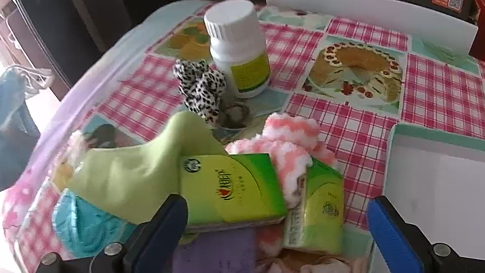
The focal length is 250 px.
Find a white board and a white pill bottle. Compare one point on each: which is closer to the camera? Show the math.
White board: pixel (369, 10), depth ~ 37.4 cm
White pill bottle: pixel (238, 46), depth ~ 22.6 cm
Depths: 22.6 < 37.4
Closer to the camera: white pill bottle
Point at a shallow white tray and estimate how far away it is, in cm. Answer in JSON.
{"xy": [476, 199], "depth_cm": 17.3}
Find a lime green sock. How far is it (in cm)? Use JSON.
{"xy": [134, 173], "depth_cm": 13.1}
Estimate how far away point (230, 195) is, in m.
0.140
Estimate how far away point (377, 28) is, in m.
0.339
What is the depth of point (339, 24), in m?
0.351
